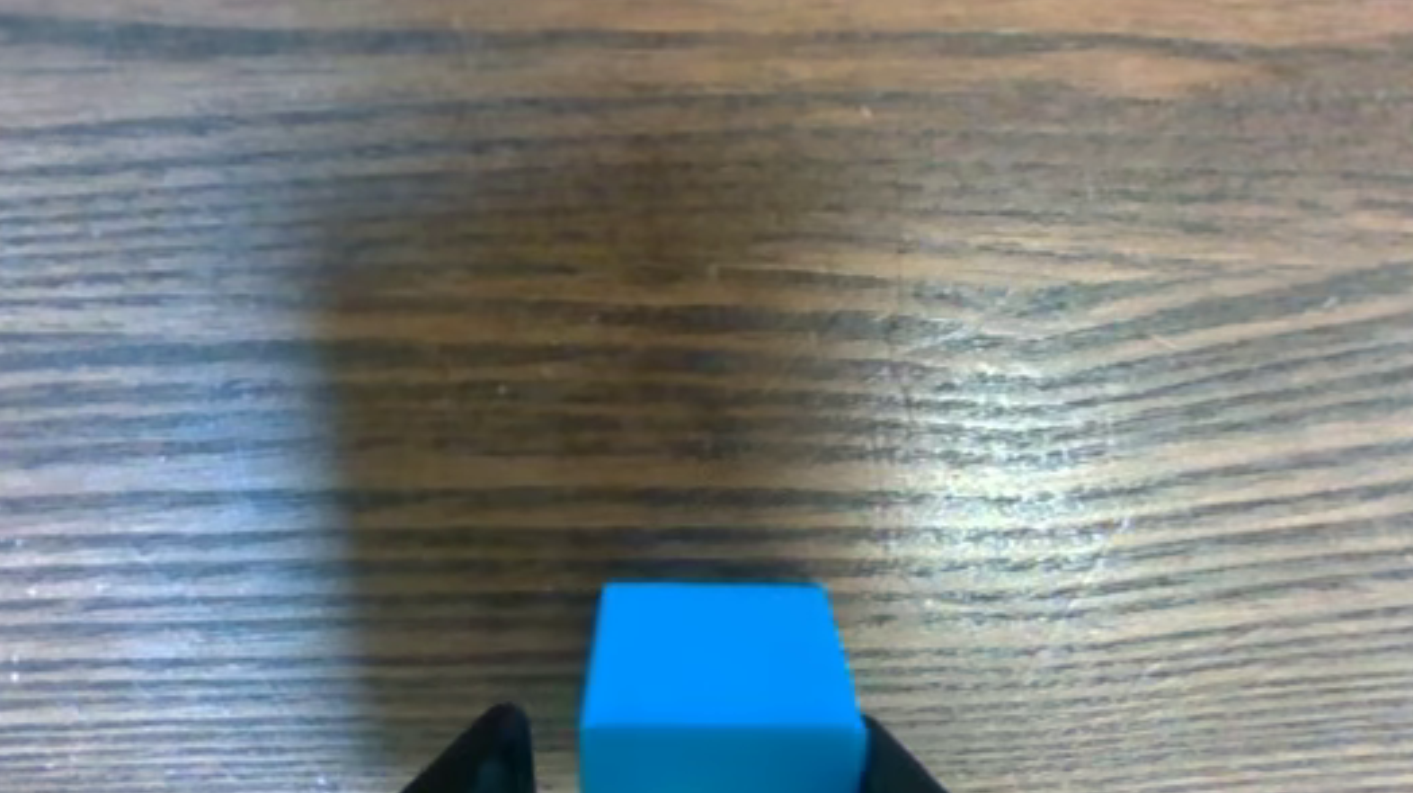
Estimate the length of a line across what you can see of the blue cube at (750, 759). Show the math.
True size ~ 2.5 cm
Edge pixels: (583, 757), (860, 761)
Size in pixels = sqrt((860 - 583)**2 + (761 - 757)**2) = 277 px
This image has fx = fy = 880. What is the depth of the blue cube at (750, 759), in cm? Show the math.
Distance from the camera = focal length * true size / size in pixels = 880 * 2.5 / 277 = 7.9 cm
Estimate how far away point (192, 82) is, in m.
0.08
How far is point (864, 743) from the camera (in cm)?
7.9
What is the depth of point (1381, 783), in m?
0.11
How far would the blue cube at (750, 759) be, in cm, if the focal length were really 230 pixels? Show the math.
Distance from the camera = focal length * true size / size in pixels = 230 * 2.5 / 277 = 2.1 cm
